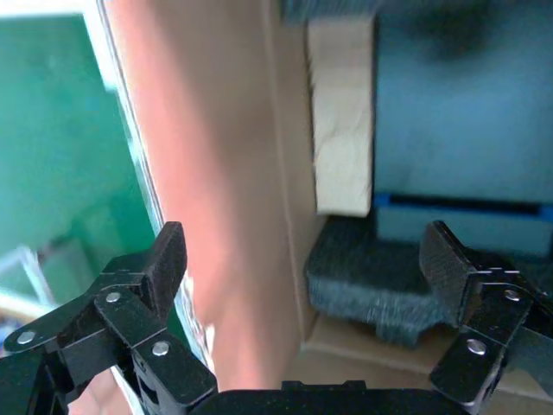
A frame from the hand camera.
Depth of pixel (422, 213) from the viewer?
approximately 37.4 centimeters
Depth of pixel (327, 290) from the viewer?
approximately 35.9 centimeters
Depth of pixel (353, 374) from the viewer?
approximately 36.5 centimeters
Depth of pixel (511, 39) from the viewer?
approximately 32.5 centimeters
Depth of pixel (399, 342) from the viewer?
approximately 36.8 centimeters
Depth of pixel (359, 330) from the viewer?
approximately 40.1 centimeters
